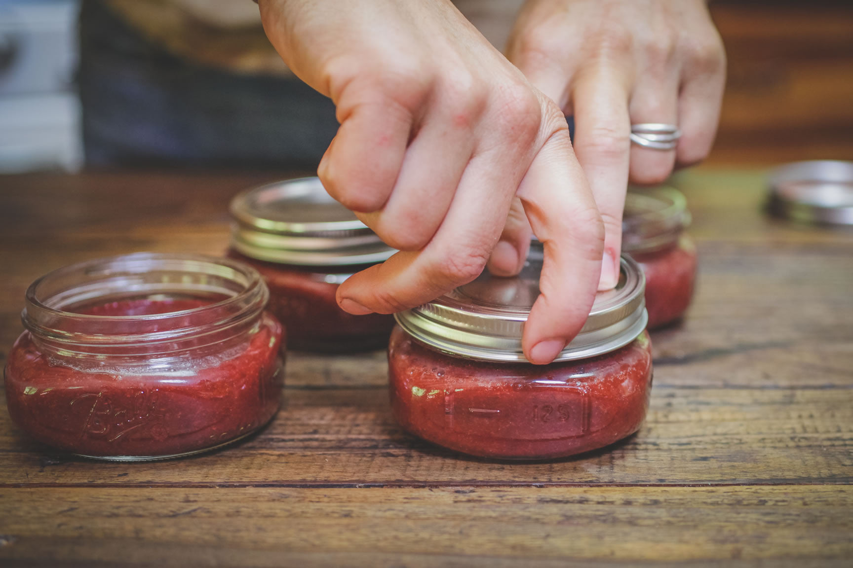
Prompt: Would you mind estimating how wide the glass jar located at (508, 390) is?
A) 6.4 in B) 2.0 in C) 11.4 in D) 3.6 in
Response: D

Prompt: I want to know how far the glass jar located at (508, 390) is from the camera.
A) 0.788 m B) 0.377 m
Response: B

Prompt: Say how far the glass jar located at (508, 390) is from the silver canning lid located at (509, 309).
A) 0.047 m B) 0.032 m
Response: B

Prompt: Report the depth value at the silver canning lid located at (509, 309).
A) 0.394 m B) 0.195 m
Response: A

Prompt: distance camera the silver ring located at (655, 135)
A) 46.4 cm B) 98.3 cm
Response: A

